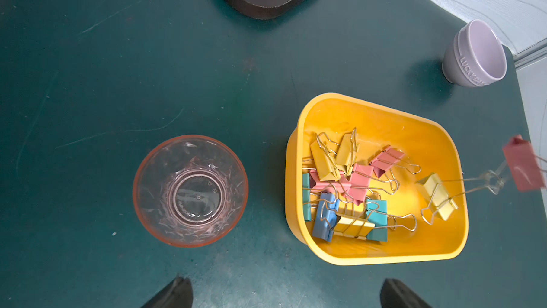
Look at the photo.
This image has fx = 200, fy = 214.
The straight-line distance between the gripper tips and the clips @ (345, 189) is 7 in.
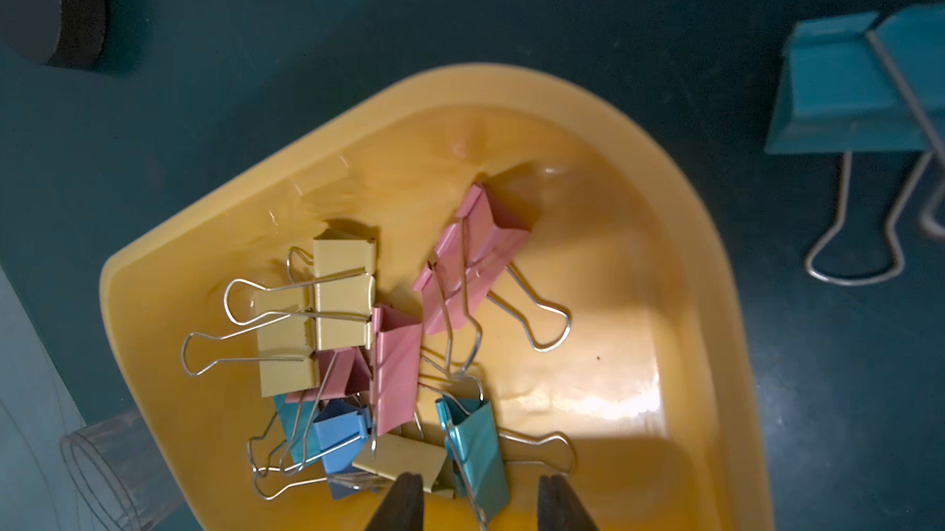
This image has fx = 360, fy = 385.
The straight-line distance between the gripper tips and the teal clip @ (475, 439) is 2 in.
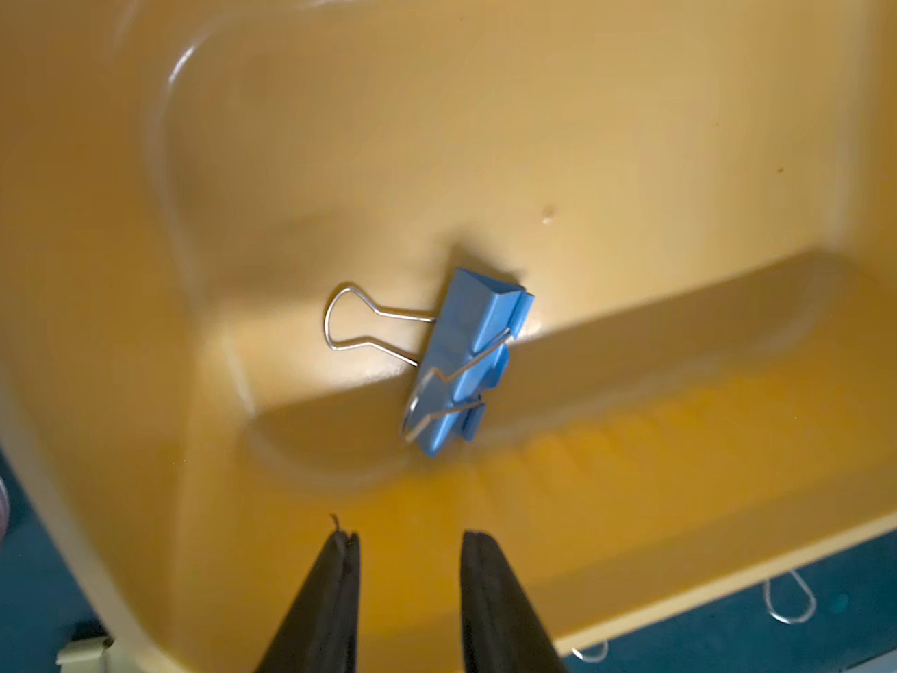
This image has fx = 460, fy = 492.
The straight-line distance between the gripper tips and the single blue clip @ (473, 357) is 2 in.
